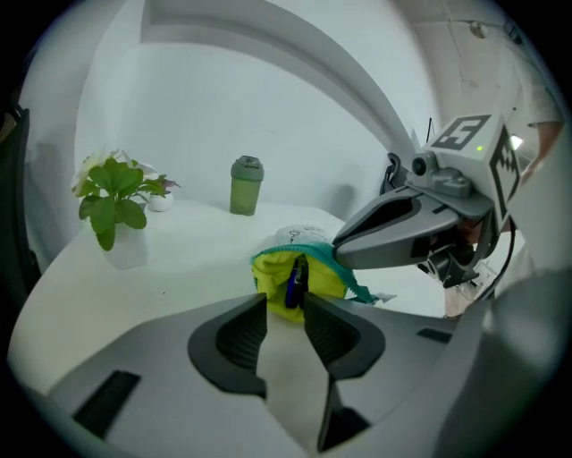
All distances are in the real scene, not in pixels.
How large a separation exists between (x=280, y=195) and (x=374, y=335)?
0.62 meters

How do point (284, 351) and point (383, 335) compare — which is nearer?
point (383, 335)

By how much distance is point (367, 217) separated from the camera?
0.12 m

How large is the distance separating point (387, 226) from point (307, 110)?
655 mm

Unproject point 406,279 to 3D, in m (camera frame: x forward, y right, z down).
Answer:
(0.247, 0.285, 0.123)

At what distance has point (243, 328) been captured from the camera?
7.2cm

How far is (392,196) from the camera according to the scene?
119mm

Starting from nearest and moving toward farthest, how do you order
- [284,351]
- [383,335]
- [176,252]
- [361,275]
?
[383,335] < [284,351] < [176,252] < [361,275]

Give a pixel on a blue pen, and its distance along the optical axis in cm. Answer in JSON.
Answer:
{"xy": [295, 284], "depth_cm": 12.4}

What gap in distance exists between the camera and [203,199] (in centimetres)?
47.0

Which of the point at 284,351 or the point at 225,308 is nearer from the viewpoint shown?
the point at 225,308

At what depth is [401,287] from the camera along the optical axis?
218 millimetres

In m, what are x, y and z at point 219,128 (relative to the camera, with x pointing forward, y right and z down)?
(0.383, -0.235, -0.352)

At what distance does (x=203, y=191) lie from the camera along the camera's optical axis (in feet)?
1.50

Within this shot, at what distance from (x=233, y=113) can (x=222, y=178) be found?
24.7 cm

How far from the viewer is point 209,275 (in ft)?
0.51

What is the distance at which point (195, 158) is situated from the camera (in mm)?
392

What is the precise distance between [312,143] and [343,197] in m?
0.43
